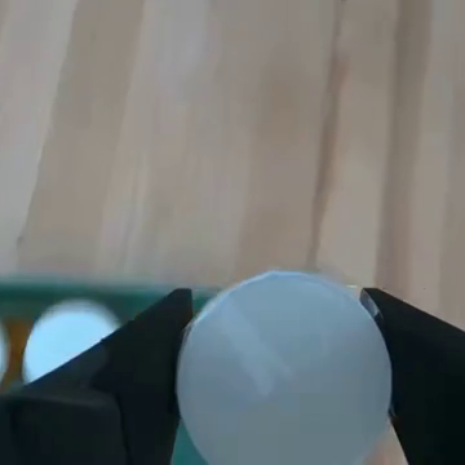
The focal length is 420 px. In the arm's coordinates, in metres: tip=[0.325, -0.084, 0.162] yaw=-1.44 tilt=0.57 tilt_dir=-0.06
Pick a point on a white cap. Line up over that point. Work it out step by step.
White cap: pixel (286, 366)
Where the gripper would land: (279, 309)
Error right in the image ≈ -0.003 m
Error up in the image ≈ -0.012 m
Image right, in the arm's axes = (cos(yaw), sin(yaw)) = (cos(-1.44), sin(-1.44)) = (0.130, -0.991)
Image up, in the arm's axes = (-sin(yaw), cos(yaw)) = (0.991, 0.130)
Move = error right × image right + error up × image up = -0.003 × (0.130, -0.991) + (-0.012) × (0.991, 0.130) = (-0.012, 0.001) m
Goal = tip + move = (0.325, -0.084) + (-0.012, 0.001) = (0.313, -0.083) m
Distance to move = √((-0.012)² + 0.001²) = 0.012 m
Already lined up (within 0.02 m)? 0.012 < 0.02, so yes
